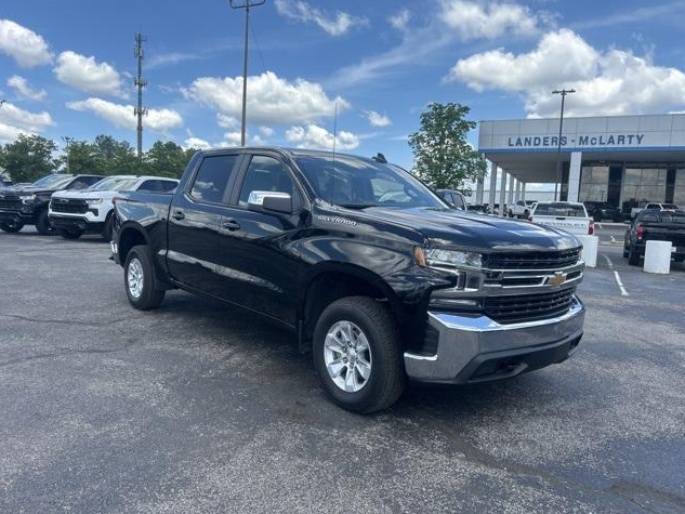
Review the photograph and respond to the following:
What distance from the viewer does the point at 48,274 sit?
30.5ft

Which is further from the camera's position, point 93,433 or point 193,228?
point 193,228

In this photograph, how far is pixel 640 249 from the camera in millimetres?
14007

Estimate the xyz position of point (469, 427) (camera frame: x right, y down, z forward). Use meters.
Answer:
(0.89, 1.20, 3.82)

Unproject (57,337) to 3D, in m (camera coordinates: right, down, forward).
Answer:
(-2.90, 0.82, 5.57)

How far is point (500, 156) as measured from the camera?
148 feet

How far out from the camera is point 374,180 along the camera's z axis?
5.09 metres

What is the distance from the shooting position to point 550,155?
4435cm

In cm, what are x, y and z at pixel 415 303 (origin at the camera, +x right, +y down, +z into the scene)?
(47, 30, 350)

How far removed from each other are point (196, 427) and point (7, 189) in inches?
618

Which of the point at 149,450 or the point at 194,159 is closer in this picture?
the point at 149,450

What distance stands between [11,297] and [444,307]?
646cm

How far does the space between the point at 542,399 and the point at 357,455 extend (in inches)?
72.7

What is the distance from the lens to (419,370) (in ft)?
11.6

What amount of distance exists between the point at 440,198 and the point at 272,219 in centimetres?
191

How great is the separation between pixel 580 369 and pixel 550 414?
1270mm

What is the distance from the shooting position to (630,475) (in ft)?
10.6

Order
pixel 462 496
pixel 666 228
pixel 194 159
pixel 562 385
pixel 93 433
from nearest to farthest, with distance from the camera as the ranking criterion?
pixel 462 496 < pixel 93 433 < pixel 562 385 < pixel 194 159 < pixel 666 228

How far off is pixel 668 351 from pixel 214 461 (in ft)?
16.8

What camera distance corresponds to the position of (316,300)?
4285 millimetres

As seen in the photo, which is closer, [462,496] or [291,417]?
[462,496]

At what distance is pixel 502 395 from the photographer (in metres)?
4.46

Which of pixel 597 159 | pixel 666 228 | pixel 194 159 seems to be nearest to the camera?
pixel 194 159
